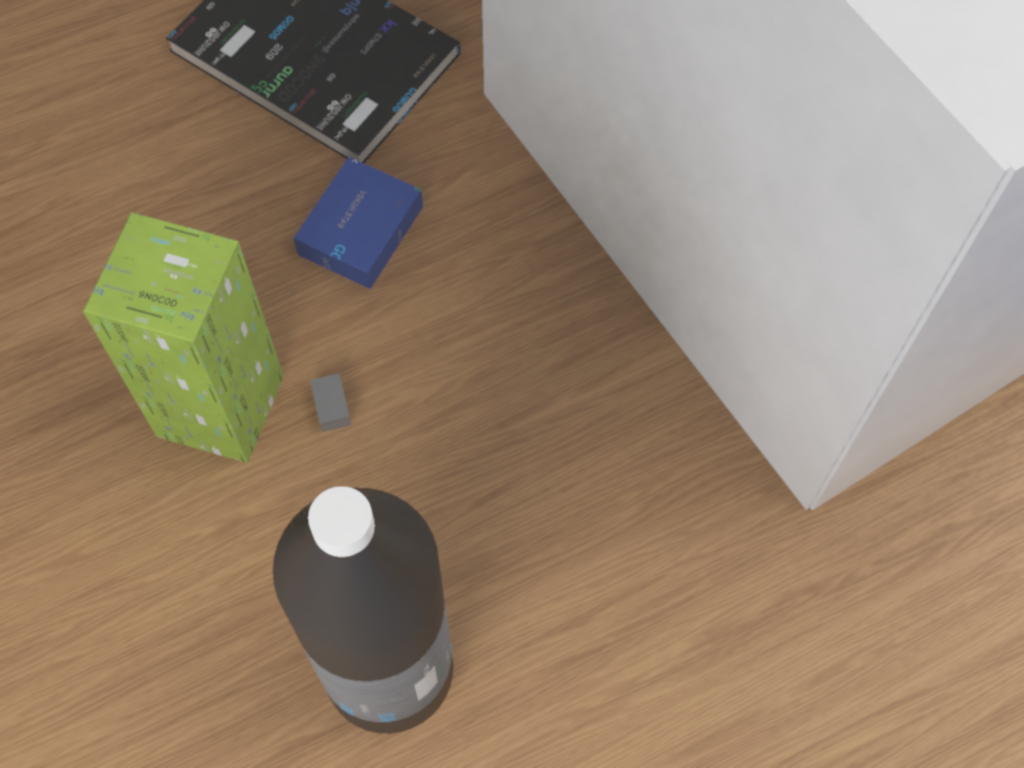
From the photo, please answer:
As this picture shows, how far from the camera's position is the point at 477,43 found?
117.0 cm

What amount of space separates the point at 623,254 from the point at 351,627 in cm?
44.4

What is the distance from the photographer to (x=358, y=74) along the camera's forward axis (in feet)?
3.722

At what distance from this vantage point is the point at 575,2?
0.900 m

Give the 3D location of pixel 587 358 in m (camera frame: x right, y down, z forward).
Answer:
(0.057, -0.019, 1.047)

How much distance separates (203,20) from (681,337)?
0.481 m

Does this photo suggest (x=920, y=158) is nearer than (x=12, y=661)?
Yes

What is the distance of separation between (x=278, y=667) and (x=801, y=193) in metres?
0.472

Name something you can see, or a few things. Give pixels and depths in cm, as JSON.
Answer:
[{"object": "block", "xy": [330, 402], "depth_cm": 101.3}, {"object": "box", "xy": [359, 222], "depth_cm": 106.4}]

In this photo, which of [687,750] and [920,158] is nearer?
[920,158]

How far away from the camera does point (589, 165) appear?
1.024 metres

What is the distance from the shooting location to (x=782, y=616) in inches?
37.98

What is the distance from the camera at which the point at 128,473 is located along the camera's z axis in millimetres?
1006

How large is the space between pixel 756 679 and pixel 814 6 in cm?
47.4

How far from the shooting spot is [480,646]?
0.955 m

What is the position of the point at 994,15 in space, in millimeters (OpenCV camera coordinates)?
(221, -169, 637)

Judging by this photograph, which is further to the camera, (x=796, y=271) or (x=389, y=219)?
(x=389, y=219)

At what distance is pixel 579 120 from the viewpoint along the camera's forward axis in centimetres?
99.7
